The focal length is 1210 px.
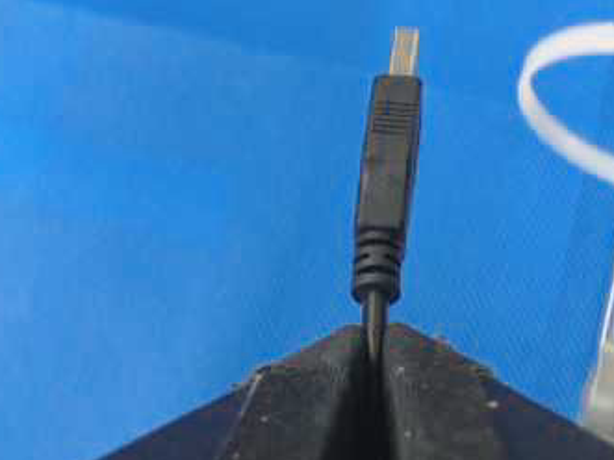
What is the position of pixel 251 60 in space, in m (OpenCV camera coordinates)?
(-0.012, -0.038, 0.276)

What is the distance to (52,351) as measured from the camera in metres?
0.251

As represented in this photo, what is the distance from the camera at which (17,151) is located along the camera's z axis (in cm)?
27.0

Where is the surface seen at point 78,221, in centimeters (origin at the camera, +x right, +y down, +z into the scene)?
(-4.9, -0.2, 26.2)

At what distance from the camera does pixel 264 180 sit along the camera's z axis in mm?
263

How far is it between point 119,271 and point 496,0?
105mm

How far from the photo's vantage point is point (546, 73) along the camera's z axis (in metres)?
0.269

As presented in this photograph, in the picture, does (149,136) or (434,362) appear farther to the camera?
(149,136)

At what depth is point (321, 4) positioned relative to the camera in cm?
28.1

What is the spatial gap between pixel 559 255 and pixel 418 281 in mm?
30

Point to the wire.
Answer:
[388, 180]

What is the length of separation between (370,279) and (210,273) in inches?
4.59

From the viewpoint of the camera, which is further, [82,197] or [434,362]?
[82,197]

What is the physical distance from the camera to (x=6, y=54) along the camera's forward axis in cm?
28.0

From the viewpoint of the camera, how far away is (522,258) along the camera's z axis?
0.251 m

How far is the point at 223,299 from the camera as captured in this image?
0.829 feet

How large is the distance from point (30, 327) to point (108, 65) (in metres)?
0.064

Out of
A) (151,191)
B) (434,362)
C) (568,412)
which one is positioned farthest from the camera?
(151,191)
